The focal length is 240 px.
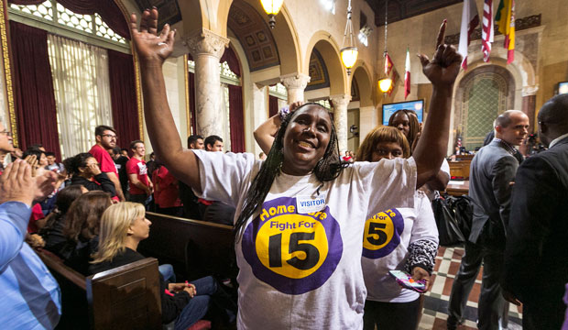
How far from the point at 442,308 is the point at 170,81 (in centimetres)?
779

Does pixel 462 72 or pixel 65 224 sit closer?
pixel 65 224

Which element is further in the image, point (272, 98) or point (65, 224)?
point (272, 98)

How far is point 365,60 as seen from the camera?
11.6 m

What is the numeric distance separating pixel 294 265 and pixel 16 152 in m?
5.84

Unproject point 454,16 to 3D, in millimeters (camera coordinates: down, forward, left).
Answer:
(-6666, 10852, -7651)

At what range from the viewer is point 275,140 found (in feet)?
3.62

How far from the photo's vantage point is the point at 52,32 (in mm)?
5551

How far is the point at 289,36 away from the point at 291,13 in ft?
2.19

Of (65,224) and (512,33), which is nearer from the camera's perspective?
(65,224)

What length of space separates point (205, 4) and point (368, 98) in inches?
385

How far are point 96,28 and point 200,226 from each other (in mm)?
7059

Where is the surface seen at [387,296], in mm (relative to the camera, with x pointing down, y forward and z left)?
(687, 1267, -539)

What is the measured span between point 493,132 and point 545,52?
11023 mm

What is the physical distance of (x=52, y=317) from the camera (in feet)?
3.95

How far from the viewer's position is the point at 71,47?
19.1 ft

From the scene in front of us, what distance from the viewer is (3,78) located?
4562 millimetres

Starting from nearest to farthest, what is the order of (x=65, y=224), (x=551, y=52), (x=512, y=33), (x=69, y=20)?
(x=65, y=224) → (x=69, y=20) → (x=512, y=33) → (x=551, y=52)

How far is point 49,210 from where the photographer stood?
10.1 feet

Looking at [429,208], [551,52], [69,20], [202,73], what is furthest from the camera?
[551,52]

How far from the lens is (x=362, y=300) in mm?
905

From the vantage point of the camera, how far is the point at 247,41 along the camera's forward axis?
849 cm

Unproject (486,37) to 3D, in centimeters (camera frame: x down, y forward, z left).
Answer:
(-336, 637, -533)
